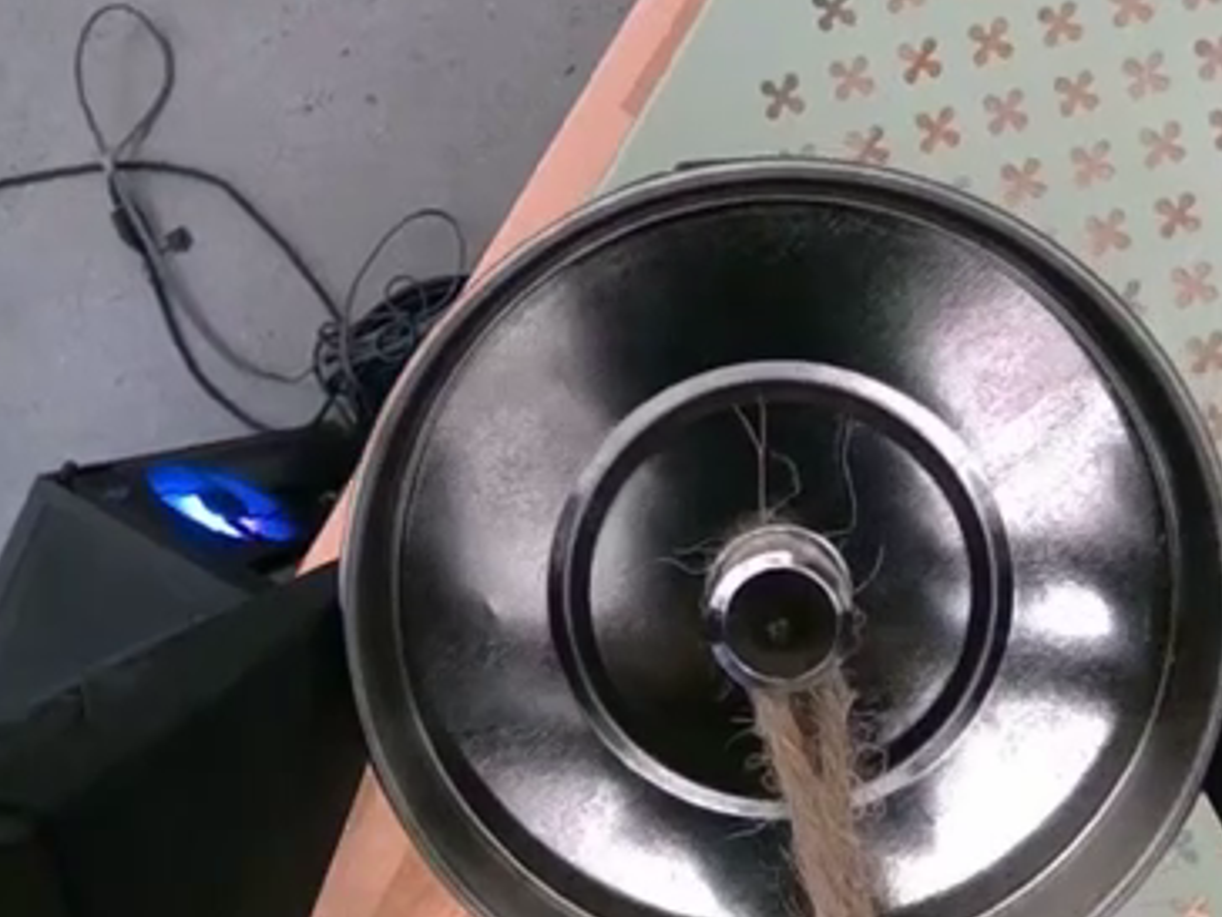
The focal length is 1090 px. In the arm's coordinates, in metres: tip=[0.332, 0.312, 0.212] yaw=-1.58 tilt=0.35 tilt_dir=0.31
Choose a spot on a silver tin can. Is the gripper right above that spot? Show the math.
Silver tin can: at (793, 582)
Spot straight below the gripper: (780, 612)
Offset right in the image ≈ 0.002 m
Offset up in the image ≈ 0.006 m
Image right, in the arm's axes = (cos(yaw), sin(yaw)) = (cos(-1.58), sin(-1.58)) = (-0.009, -1.000)
Image up, in the arm's axes = (-sin(yaw), cos(yaw)) = (1.000, -0.009)
Move = offset right · image right + offset up · image up = 0.002 · (-0.009, -1.000) + 0.006 · (1.000, -0.009) = (0.006, -0.002) m
Goal = tip + move = (0.332, 0.312) + (0.006, -0.002) = (0.338, 0.310) m
Length of the move = √(0.006² + (-0.002)²) = 0.006 m
Lined up (within 0.02 m)? 0.006 < 0.02, so yes
